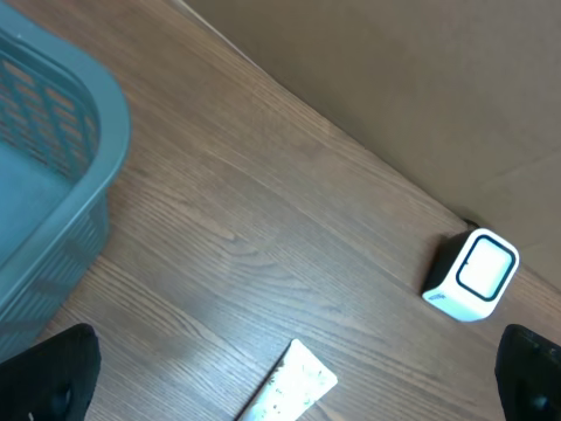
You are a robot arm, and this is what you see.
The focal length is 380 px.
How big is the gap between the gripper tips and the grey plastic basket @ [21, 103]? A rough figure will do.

~359 mm

